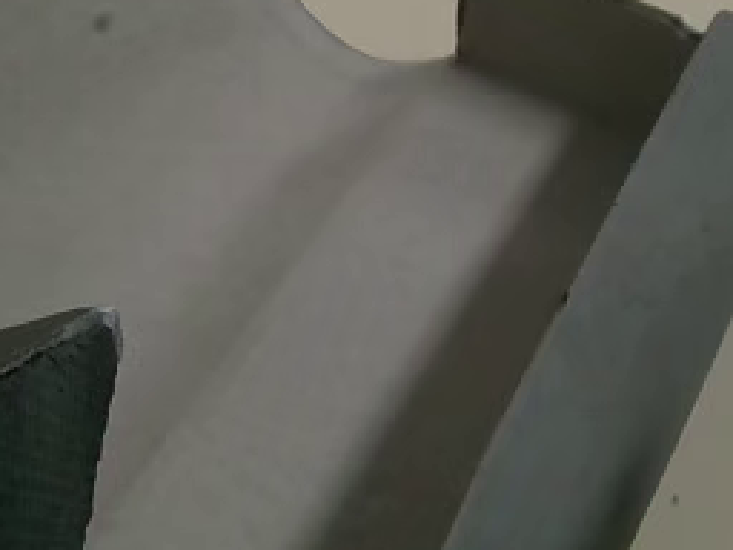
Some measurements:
1. By how much does the camera's distance to the surface at (436, 116) exceed its distance to the surface at (219, 545) (centimetres)? A rough figure will do. Format: JSON
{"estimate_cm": 4}
2. Length of the straight line joining the surface at (330, 276) and the surface at (227, 365) (centimetres)? A rough figure will do. Format: JSON
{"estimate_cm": 2}
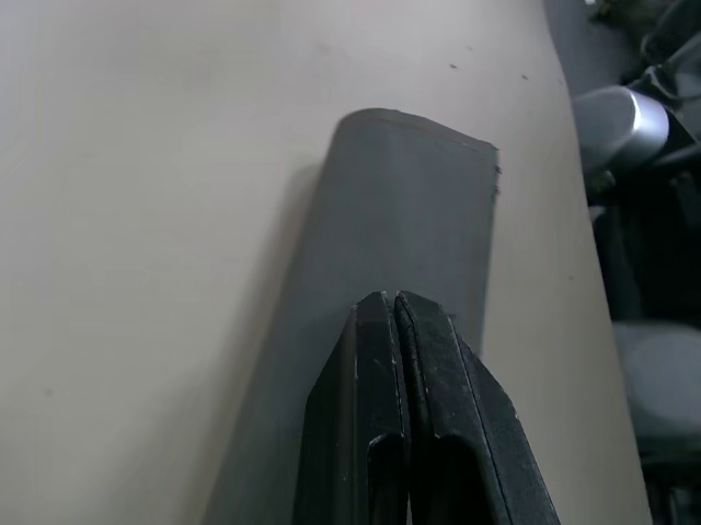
3. By how much does the camera's distance to the surface at (613, 109) exceed its distance to the surface at (375, 245) (centimetres)? A rough figure will do. Format: JSON
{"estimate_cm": 22}
4. Length of the straight line joining the surface at (472, 221) and the surface at (369, 339) (centimetres)? A rough figure will do. Format: JSON
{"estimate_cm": 7}
